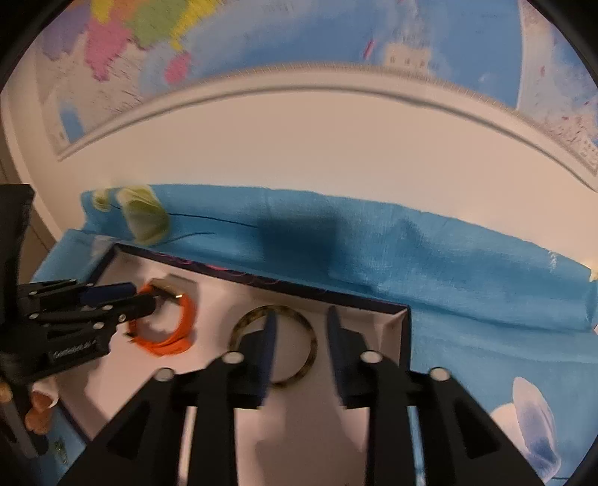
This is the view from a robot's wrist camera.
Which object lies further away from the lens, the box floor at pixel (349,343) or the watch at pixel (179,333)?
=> The watch, I'd say.
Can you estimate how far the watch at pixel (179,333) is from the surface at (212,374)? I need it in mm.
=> Estimated: 98 mm.
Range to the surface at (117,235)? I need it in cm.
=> It's roughly 30.8 cm from the lens.
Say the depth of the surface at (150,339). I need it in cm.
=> Roughly 15.4 cm.
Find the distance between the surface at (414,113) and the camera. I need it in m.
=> 0.122 m or so.
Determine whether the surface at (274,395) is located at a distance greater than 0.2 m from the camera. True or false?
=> False
